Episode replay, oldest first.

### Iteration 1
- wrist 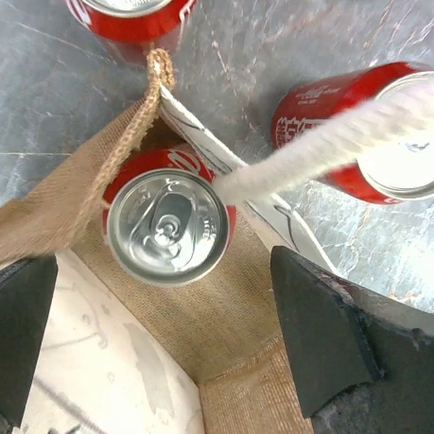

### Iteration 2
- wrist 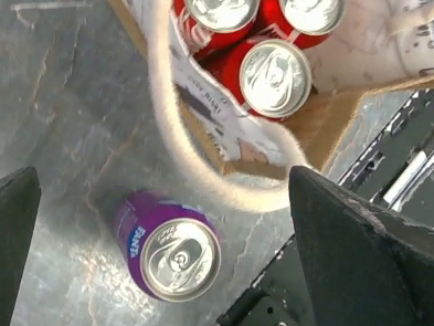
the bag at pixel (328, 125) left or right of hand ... Right
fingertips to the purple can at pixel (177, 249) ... 14.2 cm
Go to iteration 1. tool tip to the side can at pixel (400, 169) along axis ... 3.1 cm
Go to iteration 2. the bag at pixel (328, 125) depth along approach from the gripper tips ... 9.4 cm
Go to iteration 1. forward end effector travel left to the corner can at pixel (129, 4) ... 6.8 cm
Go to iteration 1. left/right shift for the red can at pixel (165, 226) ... Right 0.2 cm
